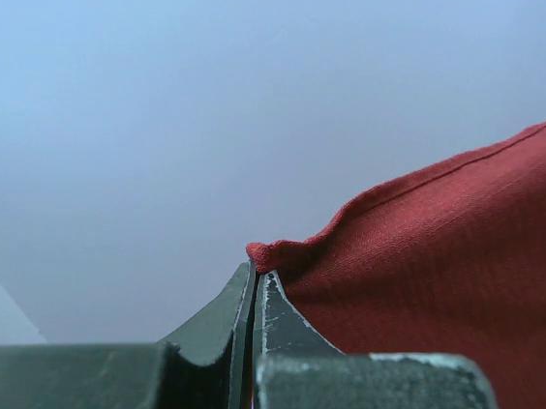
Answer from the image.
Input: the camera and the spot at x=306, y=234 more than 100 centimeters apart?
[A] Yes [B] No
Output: [B]
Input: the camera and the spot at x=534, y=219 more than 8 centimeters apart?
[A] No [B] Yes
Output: [B]
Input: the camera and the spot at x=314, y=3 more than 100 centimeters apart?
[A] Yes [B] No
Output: [B]
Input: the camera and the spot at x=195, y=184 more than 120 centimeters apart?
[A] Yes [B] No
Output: [B]
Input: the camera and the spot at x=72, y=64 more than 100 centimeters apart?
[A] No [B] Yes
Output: [A]
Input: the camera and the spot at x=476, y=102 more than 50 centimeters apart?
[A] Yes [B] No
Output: [A]
